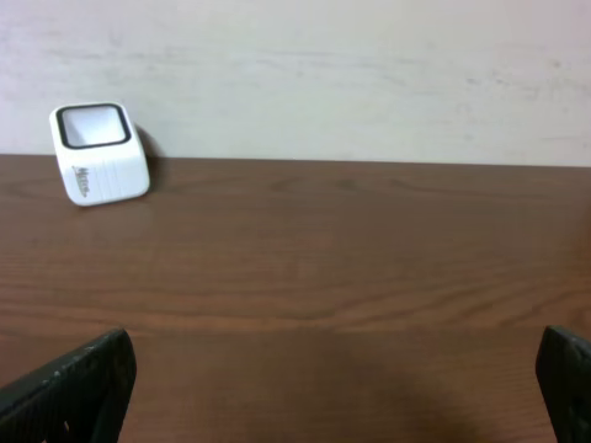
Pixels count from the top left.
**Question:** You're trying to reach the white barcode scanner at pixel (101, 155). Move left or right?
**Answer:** Left

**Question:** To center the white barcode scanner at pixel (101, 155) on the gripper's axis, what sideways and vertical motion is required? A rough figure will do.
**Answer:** 26 centimetres left, then 5 centimetres down

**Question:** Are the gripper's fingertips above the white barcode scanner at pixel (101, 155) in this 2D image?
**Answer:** No

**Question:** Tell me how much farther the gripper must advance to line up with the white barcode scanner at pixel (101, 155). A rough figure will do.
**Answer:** About 36 centimetres

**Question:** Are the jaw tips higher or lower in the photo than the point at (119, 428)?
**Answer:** Higher

